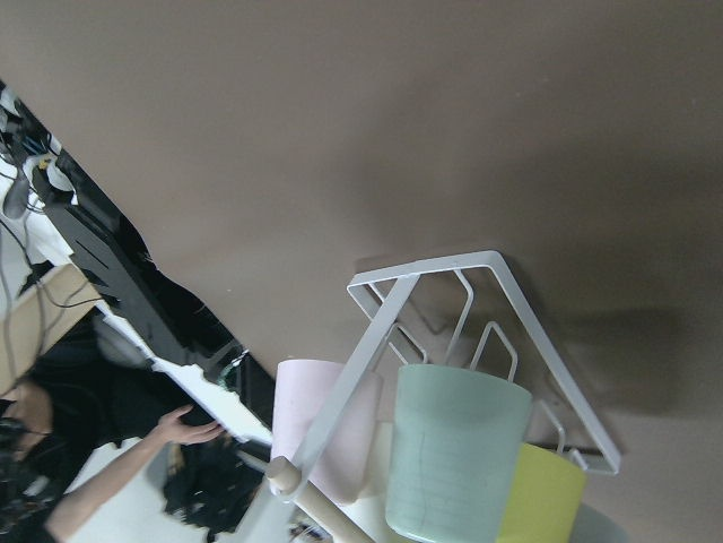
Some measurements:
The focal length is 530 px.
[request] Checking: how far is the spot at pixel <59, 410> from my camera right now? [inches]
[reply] Approximately 56.2 in.
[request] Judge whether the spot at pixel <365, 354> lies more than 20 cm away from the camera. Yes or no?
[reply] Yes
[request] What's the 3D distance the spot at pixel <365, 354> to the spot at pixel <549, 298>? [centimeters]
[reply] roughly 12.2 cm
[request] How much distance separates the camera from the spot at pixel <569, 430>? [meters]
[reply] That's 0.423 m.
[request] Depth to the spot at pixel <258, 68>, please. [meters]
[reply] The camera is 0.319 m from the spot at pixel <258, 68>.
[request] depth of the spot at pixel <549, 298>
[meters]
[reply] 0.333 m.
